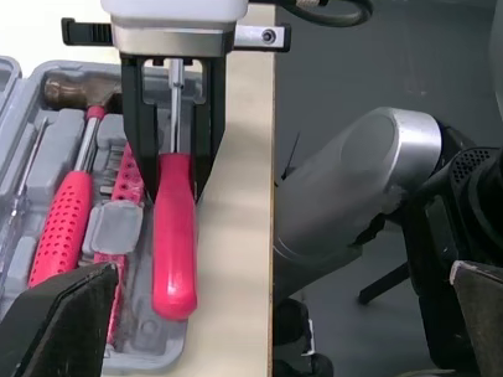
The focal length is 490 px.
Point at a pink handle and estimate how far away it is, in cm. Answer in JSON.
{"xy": [175, 207], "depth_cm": 22.8}
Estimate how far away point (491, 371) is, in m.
0.089
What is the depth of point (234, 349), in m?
0.243
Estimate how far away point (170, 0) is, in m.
0.159
